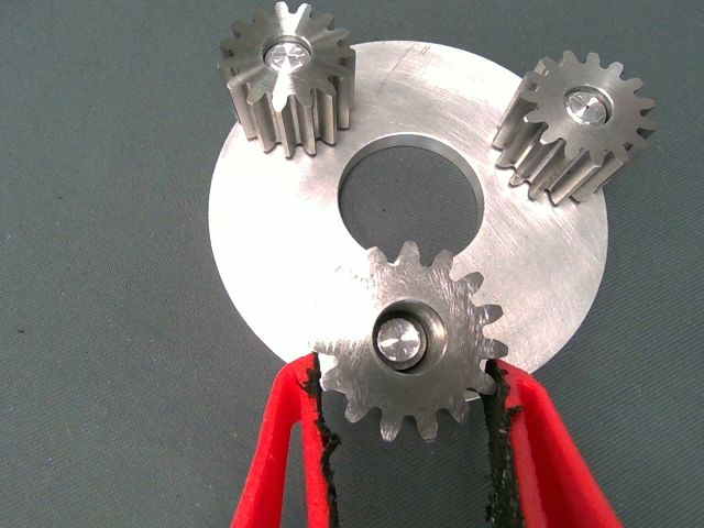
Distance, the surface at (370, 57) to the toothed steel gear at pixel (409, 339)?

Around 4.4 inches, point to point.

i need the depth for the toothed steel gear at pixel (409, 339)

It's 3.8 inches away.

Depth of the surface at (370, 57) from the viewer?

Its depth is about 6.2 inches.

